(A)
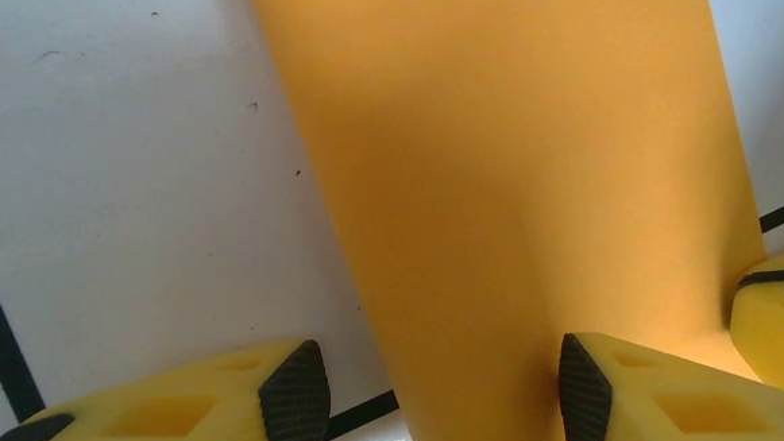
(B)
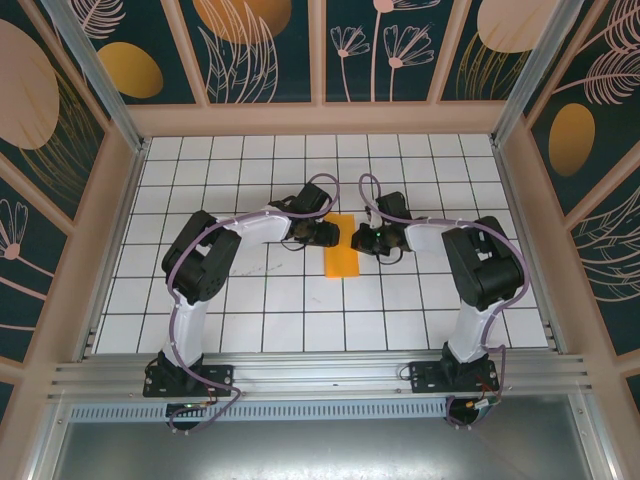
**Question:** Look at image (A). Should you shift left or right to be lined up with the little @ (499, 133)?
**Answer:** Right

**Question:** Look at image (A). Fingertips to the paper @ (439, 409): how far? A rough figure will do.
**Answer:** ~10 mm

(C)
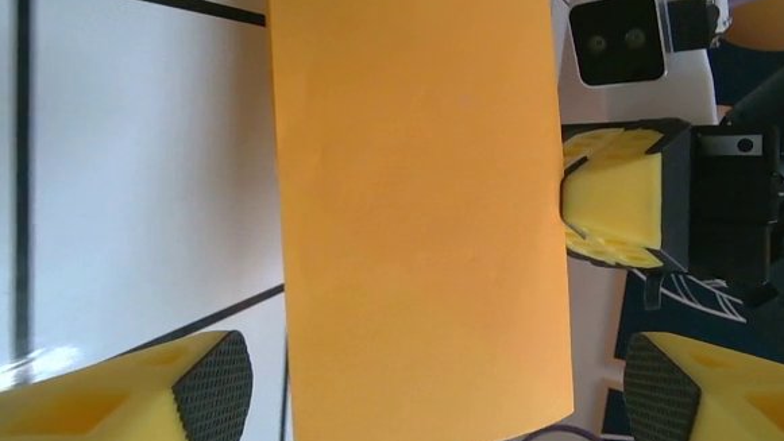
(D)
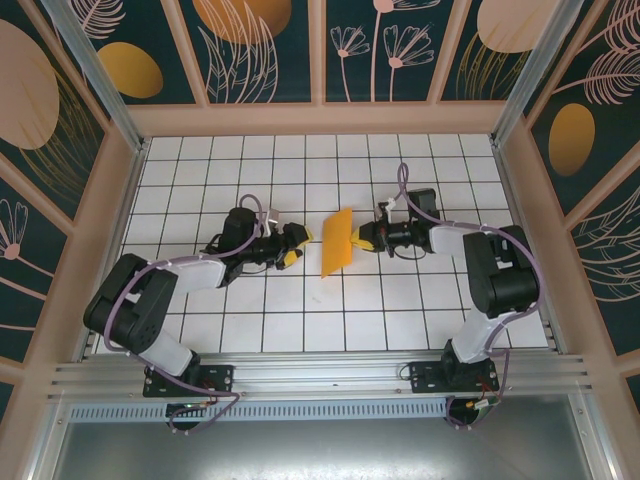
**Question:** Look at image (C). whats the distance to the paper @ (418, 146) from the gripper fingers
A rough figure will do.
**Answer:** ~74 mm

